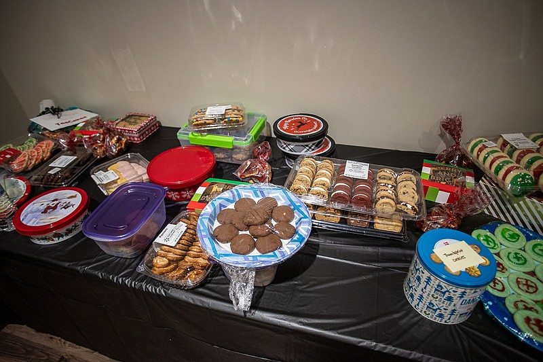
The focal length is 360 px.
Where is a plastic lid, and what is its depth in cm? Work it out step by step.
Location: (123, 212)
Edge pixels: (87, 236), (161, 187)
Size in pixels = √((161 − 87)² + (236 − 187)²) = 89 px
Physical size ≈ 20.6 cm
Distance from the camera = focal length × physical size ÷ size in pixels = 360 × 20.6 ÷ 89 = 83.3 cm
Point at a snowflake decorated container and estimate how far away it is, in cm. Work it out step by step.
Location: (444, 283)
Edge pixels: (431, 320), (463, 233)
Size in pixels = √((463 − 431)² + (320 − 233)²) = 93 px
Physical size ≈ 16.2 cm
Distance from the camera = focal length × physical size ÷ size in pixels = 360 × 16.2 ÷ 93 = 62.7 cm
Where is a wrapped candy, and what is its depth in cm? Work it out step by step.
Location: (456, 208)
Edge pixels: (419, 228), (485, 192)
Size in pixels = √((485 − 419)² + (228 − 192)²) = 75 px
Physical size ≈ 16.7 cm
Distance from the camera = focal length × physical size ÷ size in pixels = 360 × 16.7 ÷ 75 = 80.2 cm
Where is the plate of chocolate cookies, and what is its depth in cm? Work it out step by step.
Location: (254, 225)
Edge pixels: (198, 232), (309, 219)
Size in pixels = √((309 − 198)² + (232 − 219)²) = 112 px
Physical size ≈ 22.5 cm
Distance from the camera = focal length × physical size ÷ size in pixels = 360 × 22.5 ÷ 112 = 72.3 cm
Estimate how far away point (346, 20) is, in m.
0.925
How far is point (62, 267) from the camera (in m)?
0.825
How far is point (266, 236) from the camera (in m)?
0.705
